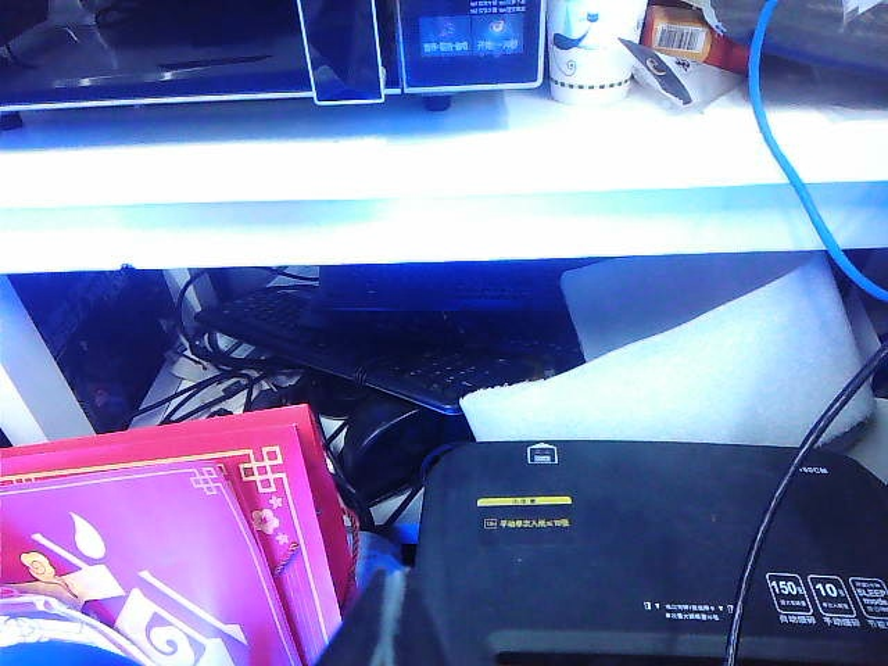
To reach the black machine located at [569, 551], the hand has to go right.
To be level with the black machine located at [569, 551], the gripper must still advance 0.210 meters.
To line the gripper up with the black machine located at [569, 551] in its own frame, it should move 0.080 meters right and 0.250 meters down.
